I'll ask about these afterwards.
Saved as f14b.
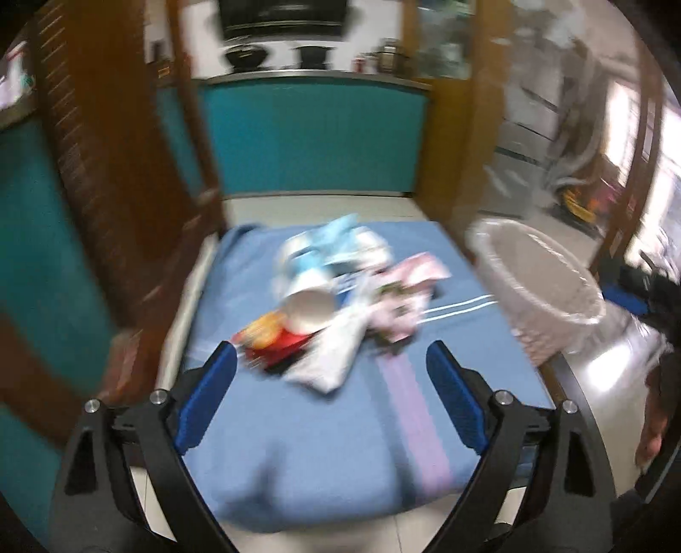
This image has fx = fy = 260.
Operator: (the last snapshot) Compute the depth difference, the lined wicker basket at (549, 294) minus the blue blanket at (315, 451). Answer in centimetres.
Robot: 22.0
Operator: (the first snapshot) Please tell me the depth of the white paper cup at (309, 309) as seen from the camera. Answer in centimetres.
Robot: 23.6
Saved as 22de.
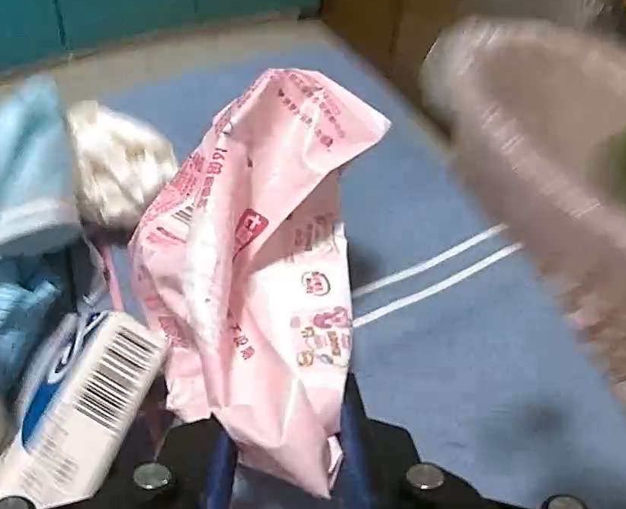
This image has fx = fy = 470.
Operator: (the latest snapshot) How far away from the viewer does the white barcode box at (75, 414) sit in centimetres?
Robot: 11.5
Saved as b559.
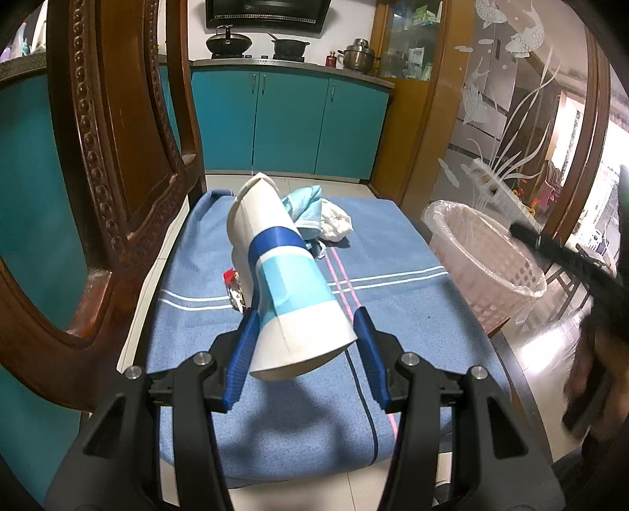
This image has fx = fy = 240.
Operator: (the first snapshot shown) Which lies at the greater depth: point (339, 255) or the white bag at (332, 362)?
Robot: point (339, 255)
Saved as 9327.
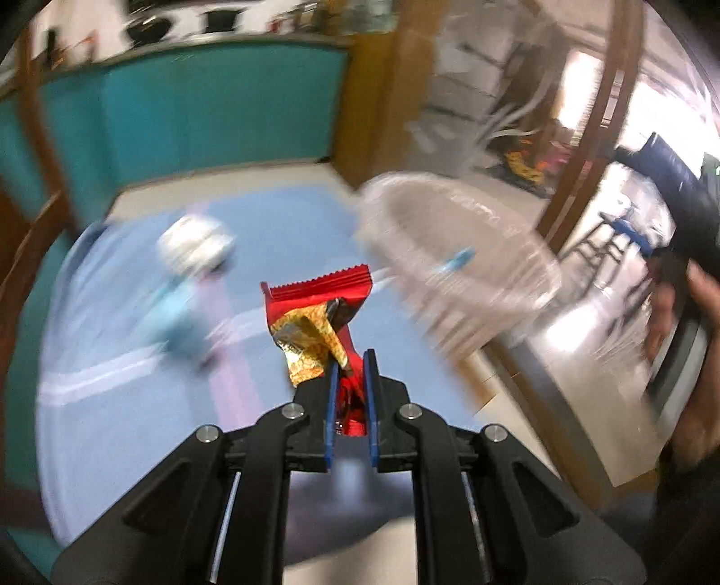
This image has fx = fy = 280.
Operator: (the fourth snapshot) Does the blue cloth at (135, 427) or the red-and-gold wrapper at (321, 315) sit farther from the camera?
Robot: blue cloth
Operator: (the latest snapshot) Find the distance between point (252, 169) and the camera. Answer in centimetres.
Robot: 139.3
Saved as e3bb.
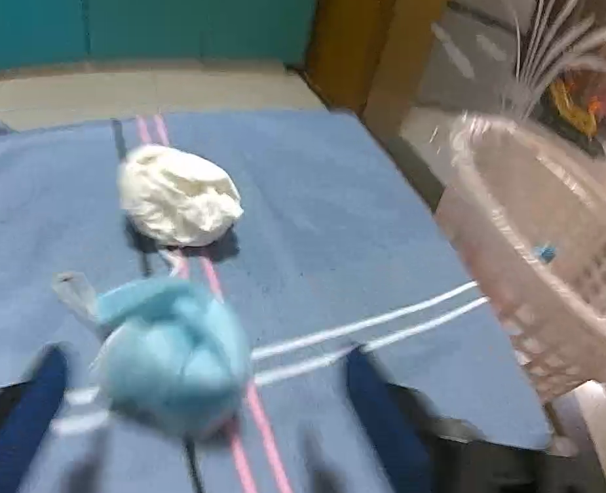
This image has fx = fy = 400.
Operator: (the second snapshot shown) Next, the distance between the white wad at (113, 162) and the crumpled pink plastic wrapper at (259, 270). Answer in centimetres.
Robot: 11.8
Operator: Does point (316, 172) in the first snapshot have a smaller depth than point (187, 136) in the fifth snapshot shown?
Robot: No
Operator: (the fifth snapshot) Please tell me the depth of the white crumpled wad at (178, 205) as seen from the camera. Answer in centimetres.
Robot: 20.4
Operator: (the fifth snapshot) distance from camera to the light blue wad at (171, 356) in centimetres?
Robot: 11.6
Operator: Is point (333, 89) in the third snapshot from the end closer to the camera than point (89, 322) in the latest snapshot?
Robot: No
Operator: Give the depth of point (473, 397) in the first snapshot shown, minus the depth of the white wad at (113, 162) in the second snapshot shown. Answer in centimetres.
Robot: -12.7
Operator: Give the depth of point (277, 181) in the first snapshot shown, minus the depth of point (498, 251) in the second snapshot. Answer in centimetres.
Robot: 128.6
